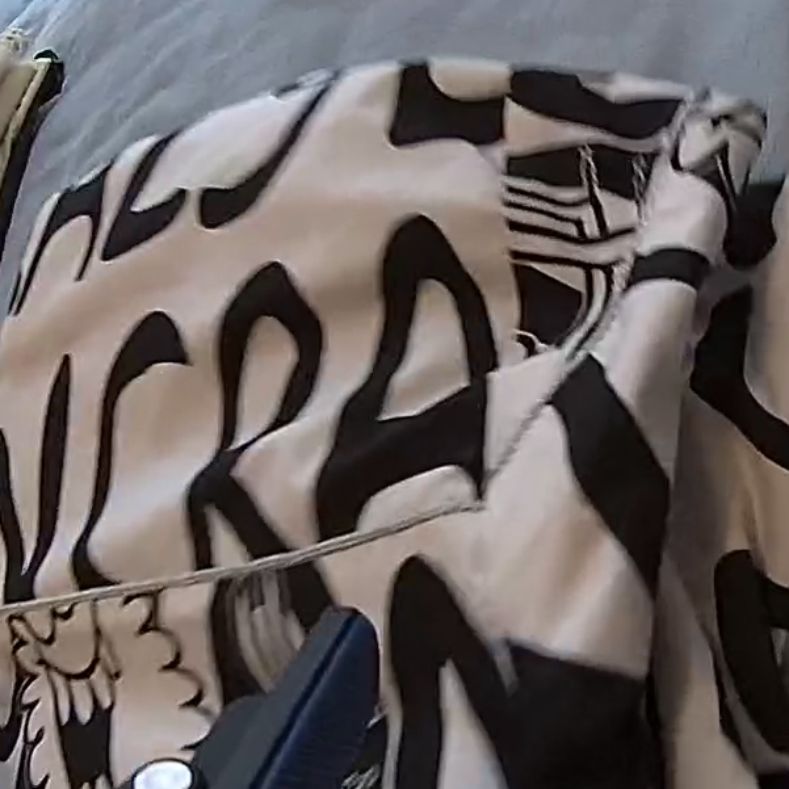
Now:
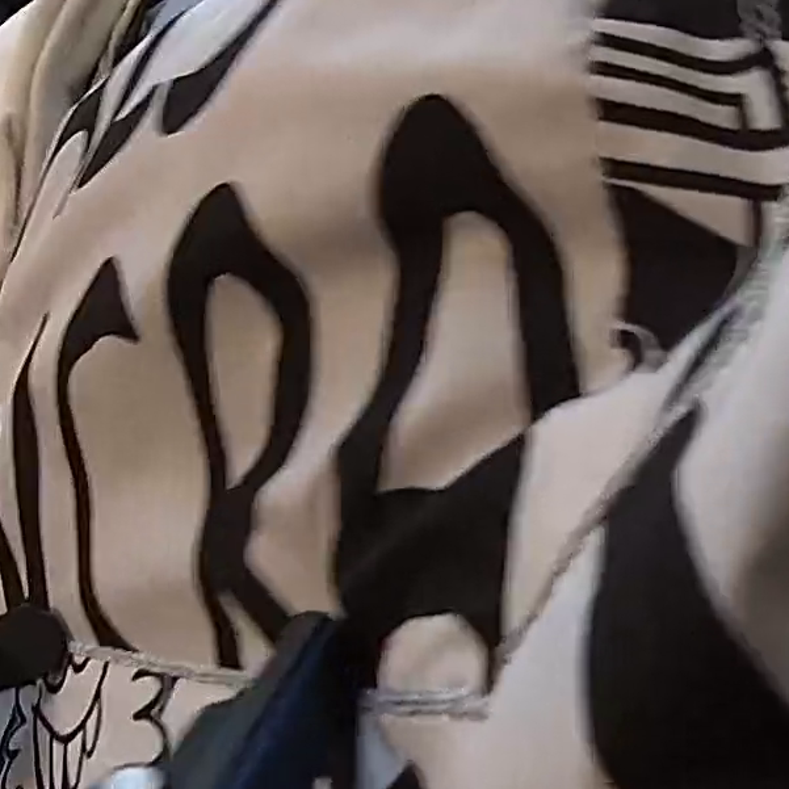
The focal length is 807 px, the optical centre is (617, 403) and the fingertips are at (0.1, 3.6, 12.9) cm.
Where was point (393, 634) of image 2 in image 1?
[398, 484]
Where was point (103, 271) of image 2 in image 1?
[148, 319]
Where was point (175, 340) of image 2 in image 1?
[218, 361]
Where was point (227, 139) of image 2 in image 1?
[270, 234]
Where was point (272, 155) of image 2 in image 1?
[306, 245]
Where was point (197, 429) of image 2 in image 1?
[219, 418]
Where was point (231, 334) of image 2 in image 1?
[264, 352]
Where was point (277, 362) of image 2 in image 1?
[292, 368]
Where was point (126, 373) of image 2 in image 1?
[174, 386]
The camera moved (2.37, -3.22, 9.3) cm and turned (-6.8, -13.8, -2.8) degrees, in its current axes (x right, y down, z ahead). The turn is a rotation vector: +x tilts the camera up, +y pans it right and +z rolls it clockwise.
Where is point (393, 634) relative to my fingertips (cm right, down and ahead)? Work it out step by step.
Match in image 1: (398, 484)
Lens distortion: large, but it mostly cancels out here
With the camera's turn undone = (398, 484) rotated by (6.8, 13.8, 2.8) degrees = (597, 381)
Disparity in y = 381 - 634 = -253 px
Pixels from centre = 381 - 403 = -22 px
Depth = (focal length × move down - pixels from centre × move ahead) / disparity = (807 × (-3.22) - (-22) × 9.3) / (-253) = (-2598.54 - (-204.6)) / (-253) = -2393.94 / (-253) = 9.5 cm
Right of the camera ≈ -2.8 cm
Down from the camera ≈ 2.9 cm
From the fingertips = (right, down, depth) - fingertips = (-2.8, 2.9, 9.5) - (0.1, 3.6, 12.9) = (-2.9, -0.7, -3.4) cm
If I closed now, would that point be between the fingertips? maybe
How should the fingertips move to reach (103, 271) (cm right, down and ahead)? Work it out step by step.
Match in image 1: (148, 319)
Lens distortion: large, but it mostly cancels out here
With the camera's turn undone = (148, 319) rotated by (6.8, 13.8, 2.8) degrees = (380, 217)
Disparity in x = 380 - 103 = 277 px
Pixels from centre = 380 - 617 = -237 px
Depth = (focal length × move right - pixels from centre × move ahead) / disparity = (807 × 2.37 - (-237) × 9.3) / 277 = (1912.59 - (-2204.1)) / 277 = 4116.69 / 277 = 14.9 cm
Right of the camera ≈ -11.3 cm
Down from the camera ≈ -2.9 cm
From the fingertips = (right, down, depth) - fingertips = (-11.3, -2.9, 14.9) - (0.1, 3.6, 12.9) = (-11.4, -6.5, 2.0) cm
If I closed now, would that point be between the fingertips? no
